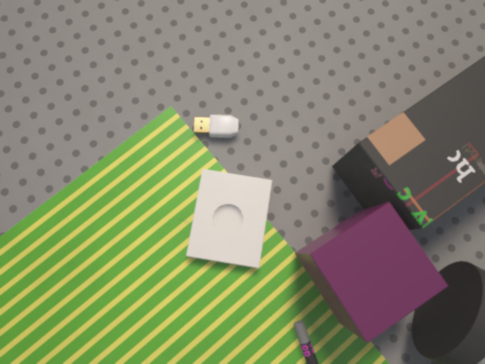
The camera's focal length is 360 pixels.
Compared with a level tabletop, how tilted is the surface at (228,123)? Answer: About 3 deg.
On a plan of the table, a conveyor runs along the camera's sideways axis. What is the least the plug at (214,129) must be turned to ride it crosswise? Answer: About 87 deg.
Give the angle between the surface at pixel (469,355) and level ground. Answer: About 38 deg.
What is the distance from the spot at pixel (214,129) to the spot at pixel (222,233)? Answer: About 8 cm.
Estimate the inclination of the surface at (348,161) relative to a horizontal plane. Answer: About 90 deg.
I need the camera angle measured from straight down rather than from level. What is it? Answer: About 10 deg.
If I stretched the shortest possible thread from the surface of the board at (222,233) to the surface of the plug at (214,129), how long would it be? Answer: About 3 cm.
